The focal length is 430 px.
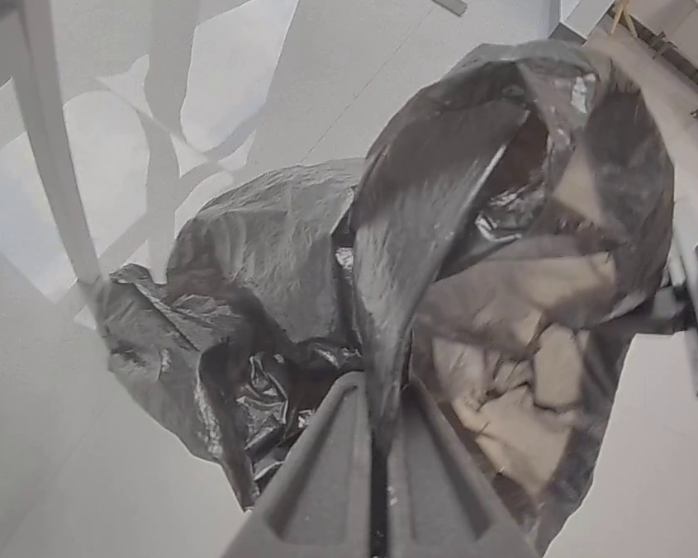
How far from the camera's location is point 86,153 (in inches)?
22.58

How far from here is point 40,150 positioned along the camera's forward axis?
293mm

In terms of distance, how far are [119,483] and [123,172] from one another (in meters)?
0.418

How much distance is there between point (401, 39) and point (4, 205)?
3.205 ft

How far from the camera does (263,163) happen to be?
0.695 meters

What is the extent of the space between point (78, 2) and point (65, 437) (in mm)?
813

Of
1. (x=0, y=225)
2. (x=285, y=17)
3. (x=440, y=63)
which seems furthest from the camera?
(x=440, y=63)

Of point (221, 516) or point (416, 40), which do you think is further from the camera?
point (416, 40)

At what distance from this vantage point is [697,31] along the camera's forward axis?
5.727 feet

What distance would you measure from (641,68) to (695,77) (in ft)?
1.957

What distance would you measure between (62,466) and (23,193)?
363 mm

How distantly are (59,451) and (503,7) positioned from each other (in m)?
1.860

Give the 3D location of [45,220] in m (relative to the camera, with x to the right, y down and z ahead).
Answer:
(-0.413, -0.056, 0.513)

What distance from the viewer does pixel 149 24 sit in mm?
721

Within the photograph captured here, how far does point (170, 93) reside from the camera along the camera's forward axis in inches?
26.51

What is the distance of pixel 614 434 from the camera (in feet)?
2.329

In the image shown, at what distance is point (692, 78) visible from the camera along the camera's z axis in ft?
6.549

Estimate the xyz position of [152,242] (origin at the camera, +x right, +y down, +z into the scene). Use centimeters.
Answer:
(-26.9, -4.1, 56.4)

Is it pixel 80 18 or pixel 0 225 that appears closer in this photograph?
pixel 0 225

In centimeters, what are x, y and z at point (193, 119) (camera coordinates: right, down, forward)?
(-26.9, -26.0, 67.0)

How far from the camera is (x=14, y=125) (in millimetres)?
541

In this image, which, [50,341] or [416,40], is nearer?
[50,341]

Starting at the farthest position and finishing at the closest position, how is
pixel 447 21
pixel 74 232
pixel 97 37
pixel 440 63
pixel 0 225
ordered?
pixel 447 21
pixel 440 63
pixel 97 37
pixel 0 225
pixel 74 232
